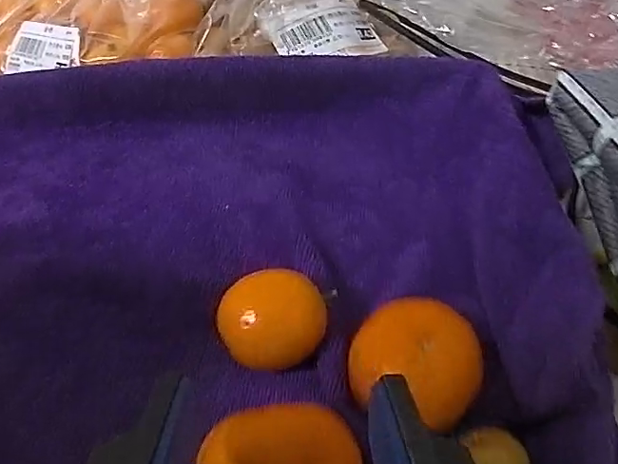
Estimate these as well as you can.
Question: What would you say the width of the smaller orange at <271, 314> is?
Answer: 0.033 m

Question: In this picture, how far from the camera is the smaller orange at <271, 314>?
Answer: 0.175 m

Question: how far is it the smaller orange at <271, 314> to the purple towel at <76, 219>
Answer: 0.111 m

